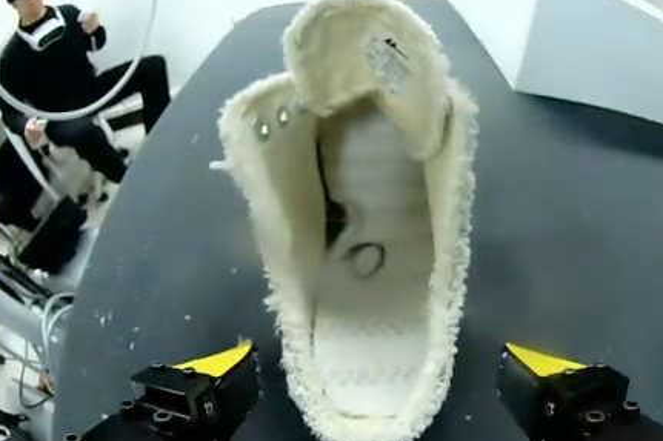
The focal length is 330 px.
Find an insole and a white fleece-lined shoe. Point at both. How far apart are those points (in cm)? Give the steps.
Insole: at (373, 321), depth ~ 15.6 cm
White fleece-lined shoe: at (376, 234), depth ~ 18.5 cm
Offset across the image ~ 4.3 cm
Depth offset = 18.5 - 15.6 = 2.9 cm
Straight-line distance = sqrt(offset across the image**2 + depth offset**2) = sqrt(4.3**2 + 2.9**2) = 5.2 cm
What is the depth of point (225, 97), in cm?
29.5
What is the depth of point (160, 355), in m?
0.150
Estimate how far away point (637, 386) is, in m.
0.137
